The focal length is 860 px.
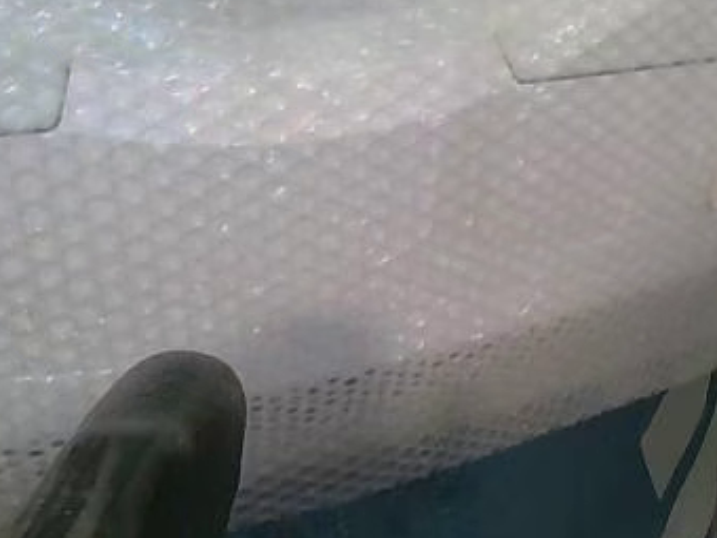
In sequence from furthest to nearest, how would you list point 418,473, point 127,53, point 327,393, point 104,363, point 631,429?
point 631,429
point 418,473
point 327,393
point 104,363
point 127,53

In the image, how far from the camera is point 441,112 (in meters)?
0.287

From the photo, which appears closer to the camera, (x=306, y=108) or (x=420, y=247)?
(x=306, y=108)

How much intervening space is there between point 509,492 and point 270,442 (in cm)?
14.3

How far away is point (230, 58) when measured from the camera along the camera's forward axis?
0.831 feet

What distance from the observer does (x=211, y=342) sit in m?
0.292

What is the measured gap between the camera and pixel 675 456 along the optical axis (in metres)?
0.469

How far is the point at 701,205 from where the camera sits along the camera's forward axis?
1.228 feet

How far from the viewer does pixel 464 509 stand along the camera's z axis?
39.9 cm

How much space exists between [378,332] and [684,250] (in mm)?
160

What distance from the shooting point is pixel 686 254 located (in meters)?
0.387

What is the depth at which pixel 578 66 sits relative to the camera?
303 millimetres

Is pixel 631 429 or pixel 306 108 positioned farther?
pixel 631 429

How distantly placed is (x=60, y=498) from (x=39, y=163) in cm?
19.6

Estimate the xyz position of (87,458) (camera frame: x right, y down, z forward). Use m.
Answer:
(-0.023, 0.016, 0.072)

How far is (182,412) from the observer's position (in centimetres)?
8.2

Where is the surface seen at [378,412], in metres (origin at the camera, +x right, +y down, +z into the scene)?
(0.008, 0.058, 0.342)

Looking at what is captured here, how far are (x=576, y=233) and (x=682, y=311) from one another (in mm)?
106

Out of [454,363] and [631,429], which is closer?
[454,363]

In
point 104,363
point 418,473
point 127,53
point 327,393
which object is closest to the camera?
point 127,53

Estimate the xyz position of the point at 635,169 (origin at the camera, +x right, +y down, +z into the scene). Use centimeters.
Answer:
(11.2, -4.0, 34.1)

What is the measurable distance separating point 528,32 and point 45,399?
0.659 ft

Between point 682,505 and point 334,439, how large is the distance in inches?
10.11
